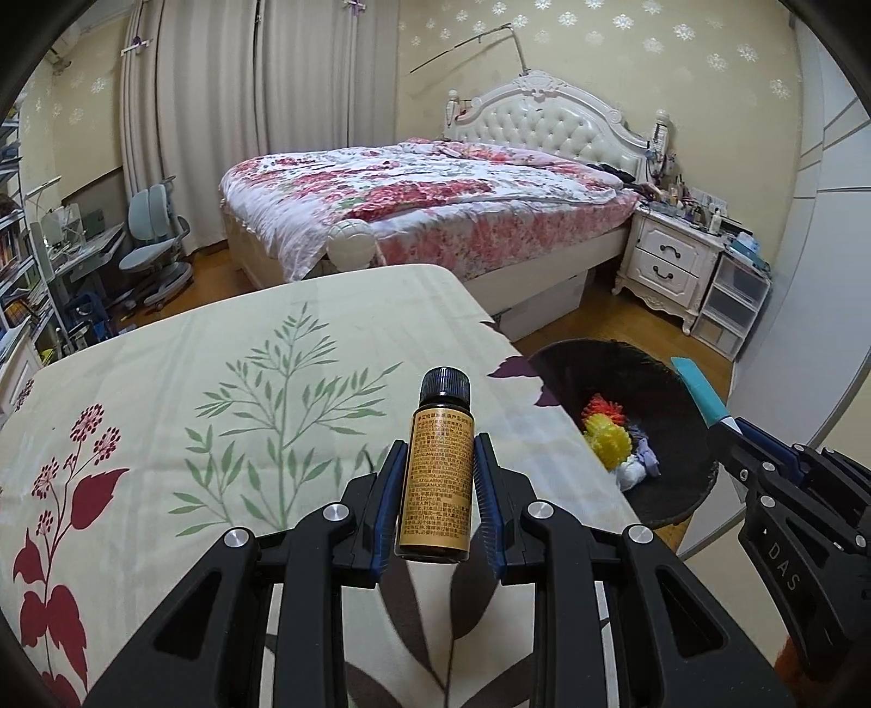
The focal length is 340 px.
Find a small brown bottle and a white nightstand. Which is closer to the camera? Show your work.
Small brown bottle: at (436, 493), depth ≈ 9.5 cm
White nightstand: at (669, 259), depth ≈ 137.1 cm
Comparison: 9.5 < 137.1
Closer to the camera: small brown bottle
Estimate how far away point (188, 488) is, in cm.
16.7
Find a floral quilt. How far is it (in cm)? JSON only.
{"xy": [473, 209], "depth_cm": 76.9}
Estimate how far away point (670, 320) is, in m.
1.57
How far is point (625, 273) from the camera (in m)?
1.62
